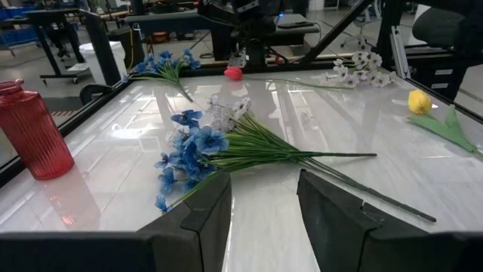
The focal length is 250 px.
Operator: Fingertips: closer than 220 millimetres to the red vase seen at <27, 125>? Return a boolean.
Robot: False
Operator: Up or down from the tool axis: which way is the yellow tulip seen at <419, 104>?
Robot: Down.
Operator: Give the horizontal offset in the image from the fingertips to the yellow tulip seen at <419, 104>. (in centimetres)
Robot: 29.6 centimetres right.
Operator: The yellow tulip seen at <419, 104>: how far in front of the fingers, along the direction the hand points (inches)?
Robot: 12.7 inches.
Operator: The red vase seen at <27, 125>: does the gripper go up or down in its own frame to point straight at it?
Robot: Down.
